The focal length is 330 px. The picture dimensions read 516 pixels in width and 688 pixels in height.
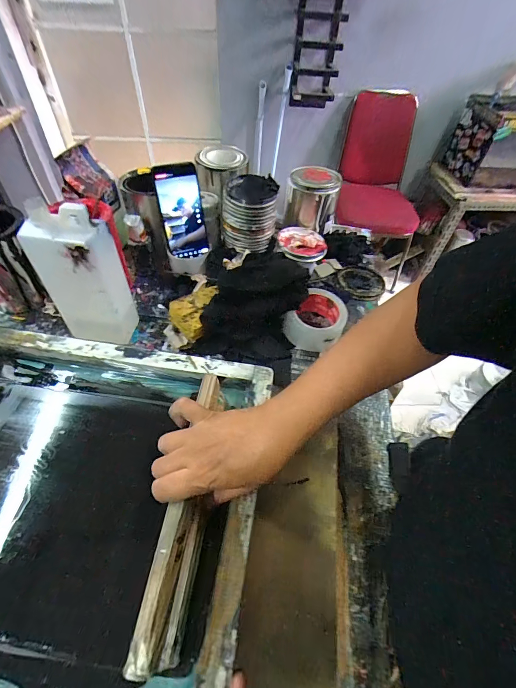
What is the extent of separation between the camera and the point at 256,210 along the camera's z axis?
1.967 ft

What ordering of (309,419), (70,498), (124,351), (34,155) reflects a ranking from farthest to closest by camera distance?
1. (34,155)
2. (124,351)
3. (70,498)
4. (309,419)

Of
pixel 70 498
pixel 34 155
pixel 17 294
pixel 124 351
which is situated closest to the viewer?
pixel 70 498

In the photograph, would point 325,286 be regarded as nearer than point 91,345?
No

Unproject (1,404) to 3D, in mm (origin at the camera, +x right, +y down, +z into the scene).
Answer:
(-362, 85, 465)

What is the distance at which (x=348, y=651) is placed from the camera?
32.4cm

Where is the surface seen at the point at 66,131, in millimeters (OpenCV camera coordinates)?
(-1043, -1161, 1793)

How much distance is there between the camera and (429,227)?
6.463 ft

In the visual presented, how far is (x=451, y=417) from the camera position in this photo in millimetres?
1425

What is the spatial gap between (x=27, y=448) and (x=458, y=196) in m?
2.06

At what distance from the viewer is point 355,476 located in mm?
430

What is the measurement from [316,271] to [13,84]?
185.7 cm

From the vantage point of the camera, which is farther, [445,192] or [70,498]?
[445,192]

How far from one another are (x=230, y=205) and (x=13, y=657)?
0.65m

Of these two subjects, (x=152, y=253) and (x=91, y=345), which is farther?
(x=152, y=253)

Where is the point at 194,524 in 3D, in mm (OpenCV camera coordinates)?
(-65, 186, 338)

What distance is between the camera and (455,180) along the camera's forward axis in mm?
1704

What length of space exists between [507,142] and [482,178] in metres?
0.17

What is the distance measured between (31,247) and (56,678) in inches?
17.76

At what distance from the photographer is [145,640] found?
0.25 metres

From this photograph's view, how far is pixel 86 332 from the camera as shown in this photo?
0.53 m

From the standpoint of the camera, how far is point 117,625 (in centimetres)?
33.1

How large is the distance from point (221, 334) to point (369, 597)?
15.95 inches
